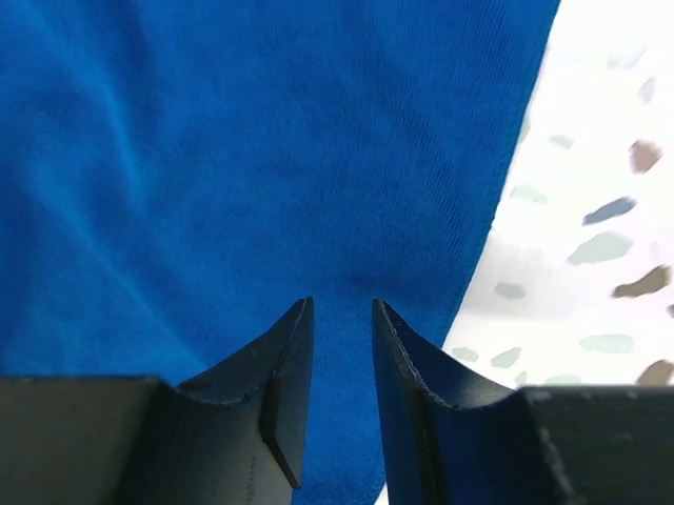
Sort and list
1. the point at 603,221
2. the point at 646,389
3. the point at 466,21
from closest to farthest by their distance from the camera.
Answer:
the point at 646,389 → the point at 466,21 → the point at 603,221

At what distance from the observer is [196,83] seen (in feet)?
0.461

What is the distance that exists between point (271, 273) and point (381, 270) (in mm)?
45

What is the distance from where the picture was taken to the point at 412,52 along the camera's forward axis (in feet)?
0.420

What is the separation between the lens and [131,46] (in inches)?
5.47

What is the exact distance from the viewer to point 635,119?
13.0 centimetres

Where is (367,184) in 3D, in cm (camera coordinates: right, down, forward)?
(0.8, -2.6, 14.8)

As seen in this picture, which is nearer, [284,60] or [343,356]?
[284,60]

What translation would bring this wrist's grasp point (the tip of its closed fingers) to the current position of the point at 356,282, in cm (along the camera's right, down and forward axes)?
(0.6, -0.9, 1.5)

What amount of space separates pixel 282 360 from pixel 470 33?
0.109 metres

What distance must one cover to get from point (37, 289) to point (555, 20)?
23.1cm

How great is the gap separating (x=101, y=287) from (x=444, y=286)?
0.487ft

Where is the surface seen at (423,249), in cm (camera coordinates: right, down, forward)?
(2.9, -0.3, 15.4)

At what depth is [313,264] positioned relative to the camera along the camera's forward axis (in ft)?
0.538

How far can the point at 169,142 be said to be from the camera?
0.150 m

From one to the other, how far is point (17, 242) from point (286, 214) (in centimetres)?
12.4

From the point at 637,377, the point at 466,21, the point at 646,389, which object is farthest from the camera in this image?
the point at 637,377

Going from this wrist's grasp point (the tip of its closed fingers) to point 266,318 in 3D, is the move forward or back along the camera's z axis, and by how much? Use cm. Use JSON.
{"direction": "forward", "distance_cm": 2.6}

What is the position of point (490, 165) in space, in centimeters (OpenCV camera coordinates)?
(4.9, -3.2, 14.0)

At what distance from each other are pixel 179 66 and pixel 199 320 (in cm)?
10.1

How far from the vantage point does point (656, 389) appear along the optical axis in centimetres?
3.4

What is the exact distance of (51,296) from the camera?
7.41 inches

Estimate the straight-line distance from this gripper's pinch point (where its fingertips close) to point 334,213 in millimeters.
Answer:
35

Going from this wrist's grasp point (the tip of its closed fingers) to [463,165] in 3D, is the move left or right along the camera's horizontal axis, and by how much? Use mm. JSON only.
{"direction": "right", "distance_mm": 42}

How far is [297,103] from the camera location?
140 mm

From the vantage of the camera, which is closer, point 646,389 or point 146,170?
point 646,389
